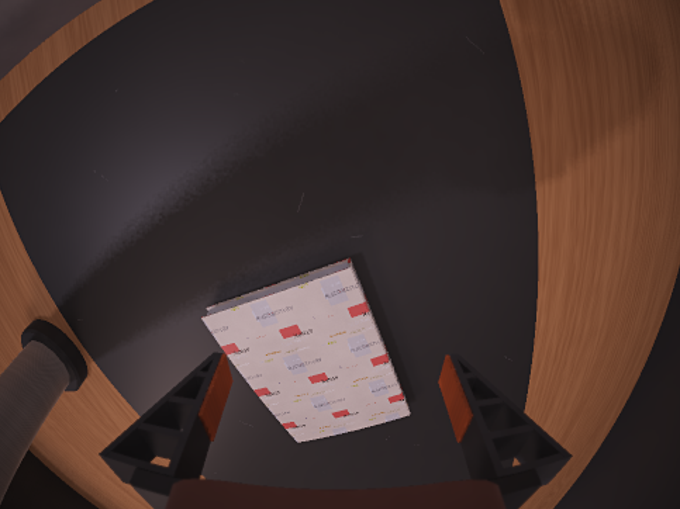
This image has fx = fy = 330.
How far away from the viewer does the book at (311, 353) sit? No need to be exact. -> 24 cm.
depth from camera for pixel (89, 363)
No need to be exact. -> 27 cm.
So how far away from us is pixel (152, 78) in this picture? No need to be exact. -> 17 cm.
Report the depth value at pixel (290, 125). No need to be exact. -> 19 cm.
How far off is pixel (645, 376) from whoever took this picture? No need to be exact. -> 37 cm.
I'd like the distance from the camera to pixel (396, 310). No need to be exact. -> 25 cm.
Find the real distance, not the image one, between pixel (396, 310) and the book at (311, 353). No need to be exact. -> 7 cm.
How far is pixel (7, 227) from me, looking through this camera? No need to be exact. -> 20 cm.
